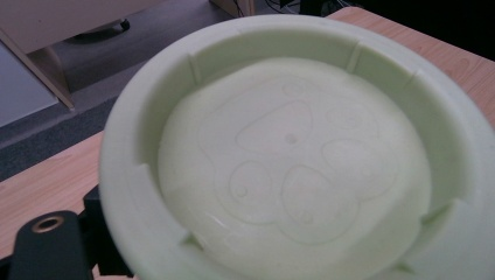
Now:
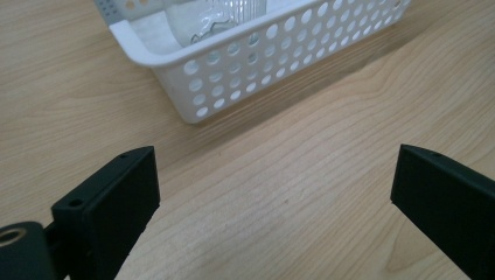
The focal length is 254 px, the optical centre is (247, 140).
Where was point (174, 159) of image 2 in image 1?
out of view
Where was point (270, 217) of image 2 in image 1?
out of view
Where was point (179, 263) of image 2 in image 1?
out of view
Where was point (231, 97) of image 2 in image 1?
out of view
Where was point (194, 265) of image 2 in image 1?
out of view
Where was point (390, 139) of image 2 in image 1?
out of view
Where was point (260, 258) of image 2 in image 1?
out of view
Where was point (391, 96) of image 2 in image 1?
out of view
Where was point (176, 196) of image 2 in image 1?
out of view
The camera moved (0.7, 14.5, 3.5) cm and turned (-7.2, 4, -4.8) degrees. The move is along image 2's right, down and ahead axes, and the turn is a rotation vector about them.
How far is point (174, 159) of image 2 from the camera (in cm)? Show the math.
Match in image 1: out of view, so can't triangulate
Depth by eye ≈ 18.2 cm
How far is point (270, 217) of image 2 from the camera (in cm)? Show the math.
Match in image 1: out of view, so can't triangulate
Depth by eye ≈ 16.2 cm
